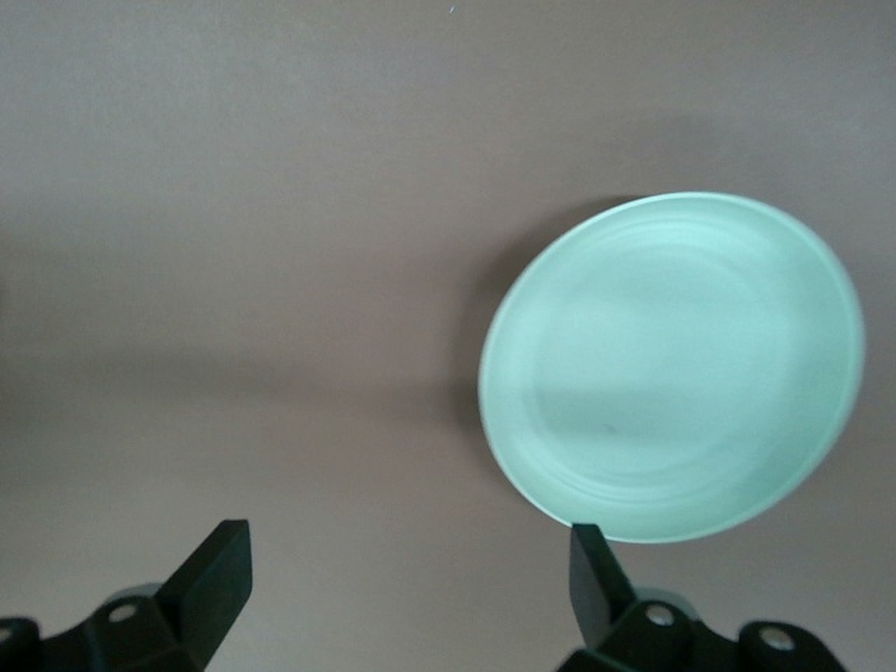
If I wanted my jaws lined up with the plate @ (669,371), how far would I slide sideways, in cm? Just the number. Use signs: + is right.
+15.2
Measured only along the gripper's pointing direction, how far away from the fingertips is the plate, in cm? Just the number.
18.3
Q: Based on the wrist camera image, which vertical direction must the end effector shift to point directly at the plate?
up
